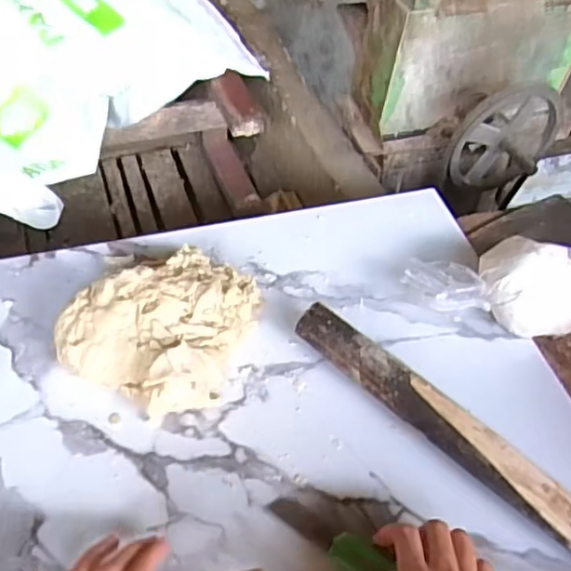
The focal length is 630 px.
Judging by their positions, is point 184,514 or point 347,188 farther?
point 347,188

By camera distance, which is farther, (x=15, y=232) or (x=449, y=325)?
(x=15, y=232)

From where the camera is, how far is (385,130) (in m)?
1.031

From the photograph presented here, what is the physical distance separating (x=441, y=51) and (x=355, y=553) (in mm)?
753

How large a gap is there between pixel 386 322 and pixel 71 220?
77.9 cm

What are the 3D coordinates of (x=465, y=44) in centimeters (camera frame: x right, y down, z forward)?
(26.8, -35.9, 93.8)

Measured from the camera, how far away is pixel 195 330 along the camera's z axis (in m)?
0.500

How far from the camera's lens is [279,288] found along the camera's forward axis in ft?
1.965

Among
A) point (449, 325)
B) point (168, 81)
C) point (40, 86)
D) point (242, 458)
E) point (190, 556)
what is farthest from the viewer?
point (168, 81)

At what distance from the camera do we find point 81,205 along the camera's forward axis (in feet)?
3.875

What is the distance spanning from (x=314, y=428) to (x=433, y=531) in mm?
126

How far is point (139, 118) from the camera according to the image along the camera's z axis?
105.8 cm

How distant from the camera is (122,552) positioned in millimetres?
398

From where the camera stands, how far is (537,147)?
1.040m

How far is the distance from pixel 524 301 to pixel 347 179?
1.750 ft

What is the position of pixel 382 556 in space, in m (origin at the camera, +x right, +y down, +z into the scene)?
(0.068, 0.189, 0.443)

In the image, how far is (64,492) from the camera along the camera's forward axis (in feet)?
1.523

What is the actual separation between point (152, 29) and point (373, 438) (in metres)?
0.757

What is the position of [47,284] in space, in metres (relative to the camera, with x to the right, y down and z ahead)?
(-0.219, -0.001, 0.582)

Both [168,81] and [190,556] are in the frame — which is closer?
[190,556]

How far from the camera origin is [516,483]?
461mm

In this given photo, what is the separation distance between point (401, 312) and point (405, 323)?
11 mm

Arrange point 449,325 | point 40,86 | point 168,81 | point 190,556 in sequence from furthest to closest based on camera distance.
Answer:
point 168,81, point 40,86, point 449,325, point 190,556
